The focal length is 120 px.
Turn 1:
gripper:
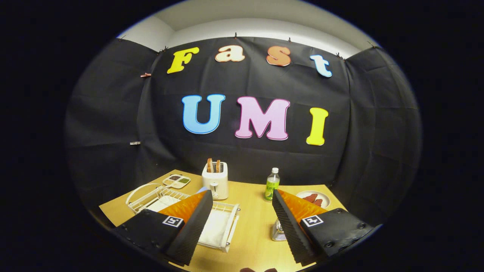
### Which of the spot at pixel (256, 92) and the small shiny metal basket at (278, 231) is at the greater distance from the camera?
The spot at pixel (256, 92), I'd say.

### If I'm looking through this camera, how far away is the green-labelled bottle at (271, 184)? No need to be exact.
Looks like 527 mm.

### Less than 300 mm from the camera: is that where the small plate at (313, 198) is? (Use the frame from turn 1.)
No.

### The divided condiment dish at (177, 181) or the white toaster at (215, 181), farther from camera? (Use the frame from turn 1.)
The divided condiment dish is further.

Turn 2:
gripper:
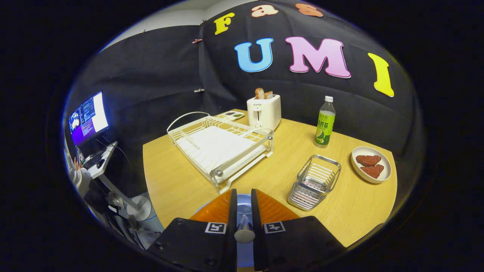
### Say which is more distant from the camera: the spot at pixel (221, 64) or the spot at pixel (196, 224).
That would be the spot at pixel (221, 64).

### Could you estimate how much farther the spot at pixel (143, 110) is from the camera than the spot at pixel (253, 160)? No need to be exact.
That's about 293 mm.

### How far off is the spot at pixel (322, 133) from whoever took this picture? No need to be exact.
That's 391 mm.

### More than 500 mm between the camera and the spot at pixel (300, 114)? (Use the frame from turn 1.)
Yes.

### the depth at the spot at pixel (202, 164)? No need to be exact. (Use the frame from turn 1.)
Its depth is about 829 mm.

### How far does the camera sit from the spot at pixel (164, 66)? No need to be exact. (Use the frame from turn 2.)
Approximately 658 mm.

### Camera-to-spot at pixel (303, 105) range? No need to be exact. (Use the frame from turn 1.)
The depth is 754 mm.

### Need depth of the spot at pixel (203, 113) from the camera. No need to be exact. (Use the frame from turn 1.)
I'd estimate 780 mm.

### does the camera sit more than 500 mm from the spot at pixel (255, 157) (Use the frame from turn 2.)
No.

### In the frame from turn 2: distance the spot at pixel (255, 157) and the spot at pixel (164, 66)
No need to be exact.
1080 mm or so.

